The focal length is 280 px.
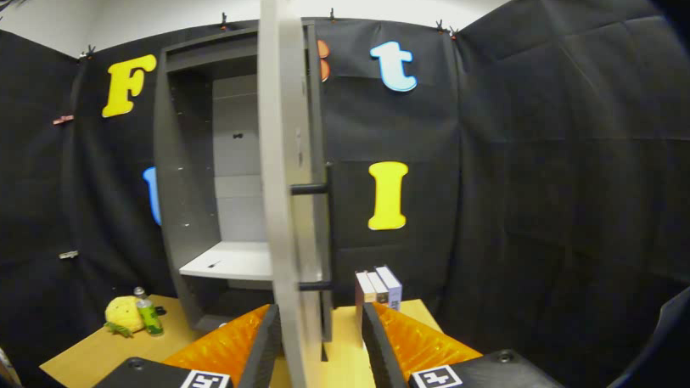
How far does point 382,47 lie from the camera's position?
3.286ft

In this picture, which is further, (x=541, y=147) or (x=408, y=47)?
(x=408, y=47)

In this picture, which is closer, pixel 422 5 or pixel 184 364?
pixel 184 364

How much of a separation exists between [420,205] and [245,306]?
0.79 m

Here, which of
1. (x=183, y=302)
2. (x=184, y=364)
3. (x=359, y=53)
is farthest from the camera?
(x=359, y=53)

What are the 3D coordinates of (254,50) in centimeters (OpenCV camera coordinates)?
(-19.1, -35.8, 50.5)

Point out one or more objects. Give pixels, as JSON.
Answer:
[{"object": "shoe cabinet door", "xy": [285, 169]}]

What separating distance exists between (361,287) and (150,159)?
2.886 feet

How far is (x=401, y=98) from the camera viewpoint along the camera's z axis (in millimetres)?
1045

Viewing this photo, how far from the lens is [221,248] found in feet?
2.40

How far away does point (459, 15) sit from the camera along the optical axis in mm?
1049

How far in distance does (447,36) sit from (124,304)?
178.6cm

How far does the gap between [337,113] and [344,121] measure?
45mm

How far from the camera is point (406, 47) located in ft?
3.37

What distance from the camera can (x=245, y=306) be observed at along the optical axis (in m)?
0.68

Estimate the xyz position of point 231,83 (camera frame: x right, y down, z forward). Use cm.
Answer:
(-34.6, -39.3, 74.6)

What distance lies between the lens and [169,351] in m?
0.55

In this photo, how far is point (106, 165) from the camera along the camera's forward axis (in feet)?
2.60
